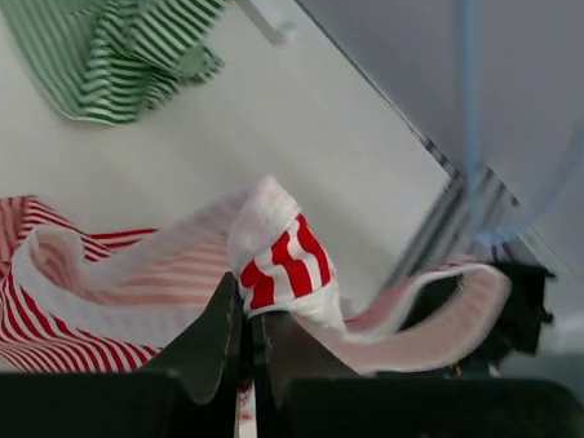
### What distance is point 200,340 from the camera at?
9.0 cm

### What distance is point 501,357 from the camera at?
49.4 cm

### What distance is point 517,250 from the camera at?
75.9 cm

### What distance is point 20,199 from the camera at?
39.0 cm

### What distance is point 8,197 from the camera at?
39.9 cm

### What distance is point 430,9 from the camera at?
69.5 cm

